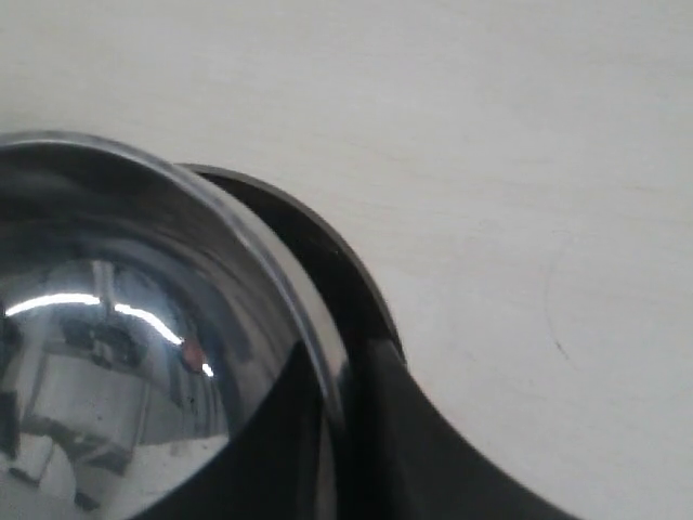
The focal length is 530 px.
Give me the range from the camera to the spot at (566, 69). Give it in cm. 20.5cm
Length of the straight line joining the spot at (566, 69) and the spot at (48, 377) (cm)? 20.3cm
Find the depth of the spot at (577, 78). Give it in cm. 20.3cm
Camera distance of the spot at (443, 196) (cm)? 20.4cm
